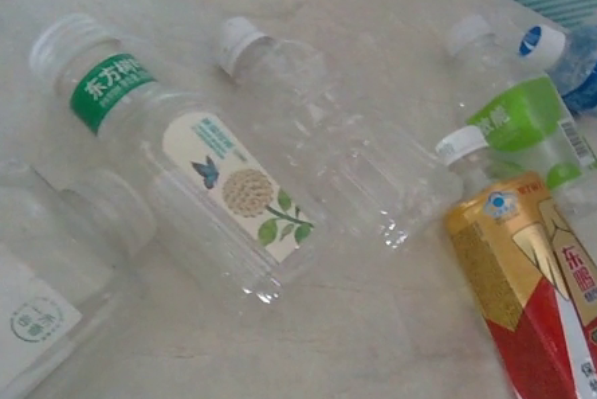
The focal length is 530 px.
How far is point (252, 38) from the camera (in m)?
0.29
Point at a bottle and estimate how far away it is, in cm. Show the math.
Pixel: (12, 273)
Edges: (25, 165), (25, 395)
Size in pixels = 395 − 165 = 230 px
True size ≈ 8.8 cm
Distance from the camera = focal length × true size ÷ size in pixels = 530 × 8.8 ÷ 230 = 20.3 cm
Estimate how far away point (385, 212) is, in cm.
26.1
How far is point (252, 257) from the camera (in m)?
0.23
